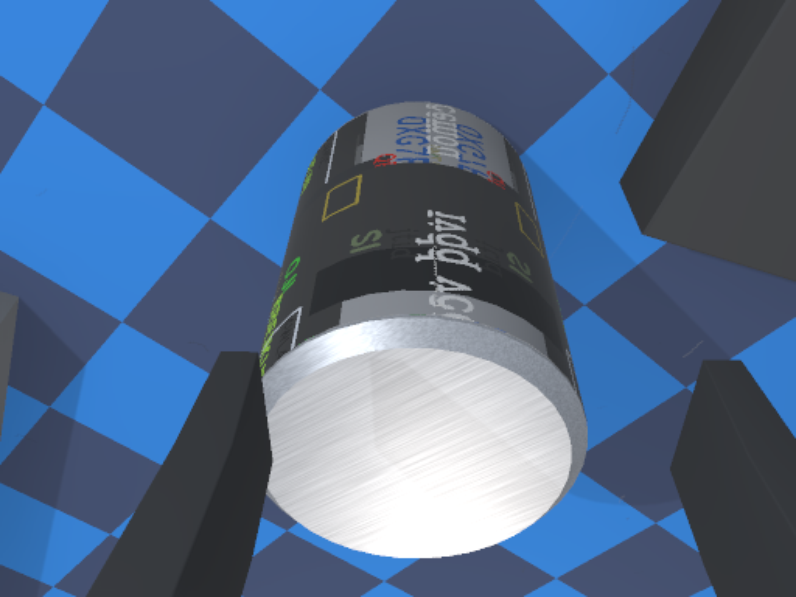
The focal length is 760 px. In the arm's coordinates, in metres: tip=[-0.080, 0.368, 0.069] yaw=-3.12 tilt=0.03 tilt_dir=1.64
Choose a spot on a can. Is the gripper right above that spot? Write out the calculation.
Can: at (418, 342)
Spot straight below the gripper: (448, 86)
Gap right in the image: about -0.008 m
Gap up in the image: about -0.007 m
Image right, in the arm's axes = (cos(yaw), sin(yaw)) = (cos(-3.12), sin(-3.12)) = (-1.000, -0.022)
Image up, in the arm's axes = (-sin(yaw), cos(yaw)) = (0.022, -1.000)
Move = gap right * image right + gap up * image up = -0.008 * (-1.000, -0.022) + (-0.007) * (0.022, -1.000) = (0.008, 0.007) m
Target = tip + move = (-0.080, 0.368) + (0.008, 0.007) = (-0.072, 0.375) m
Distance to move = sqrt(0.008^2 + 0.007^2) = 0.011 m
Lined up (within 0.02 m)? 0.011 < 0.02, so yes
